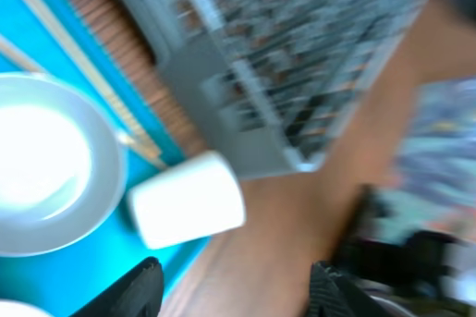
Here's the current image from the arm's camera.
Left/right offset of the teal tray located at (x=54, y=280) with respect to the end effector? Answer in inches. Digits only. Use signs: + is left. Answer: +5.8
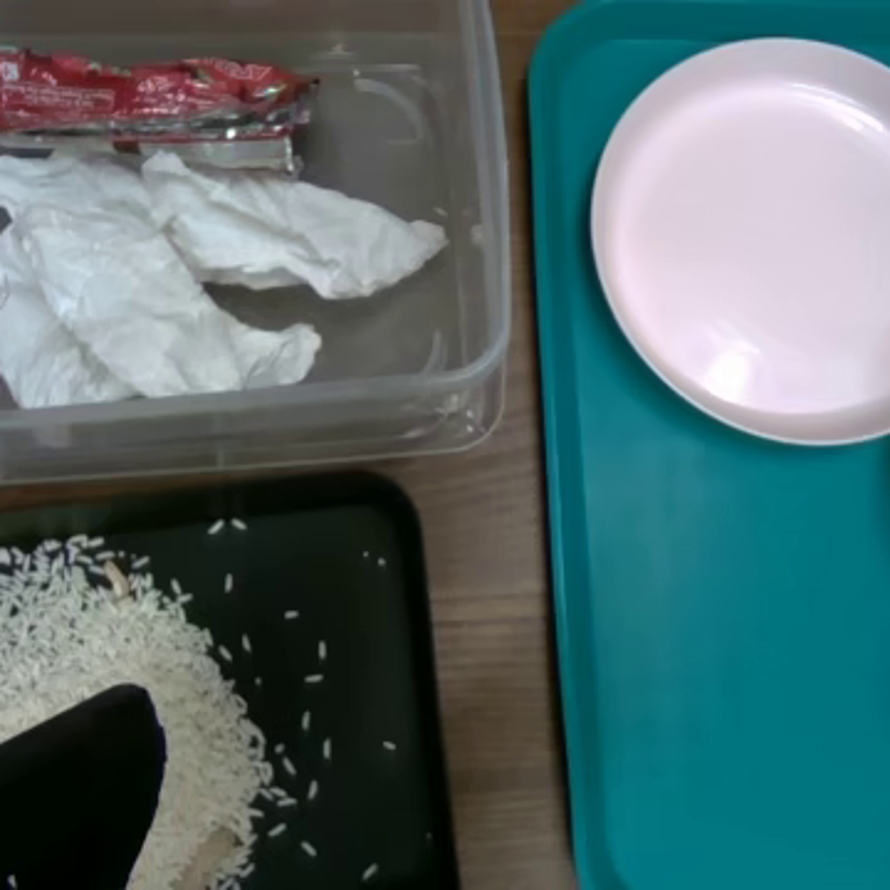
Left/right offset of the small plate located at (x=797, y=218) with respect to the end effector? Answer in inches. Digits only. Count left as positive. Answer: -4.5
